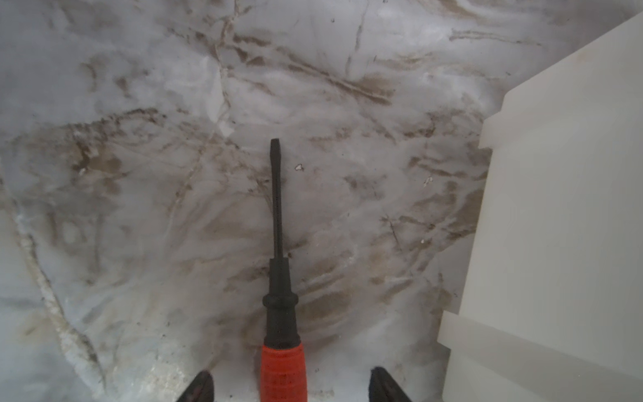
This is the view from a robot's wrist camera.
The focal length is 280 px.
How far does the spot at pixel column 323, row 133 lie from the point of view of this shot in centimeters?
Answer: 13.2
Depth to the screwdriver at pixel column 278, row 308, please. Use centimeters.
Answer: 11.2
distance the spot at pixel column 314, row 258 and the screwdriver at pixel column 278, row 308
Use centimeters.
Answer: 2.7
I'm checking: the spot at pixel column 68, row 145 further than 20 cm from the camera? Yes or no?
Answer: no
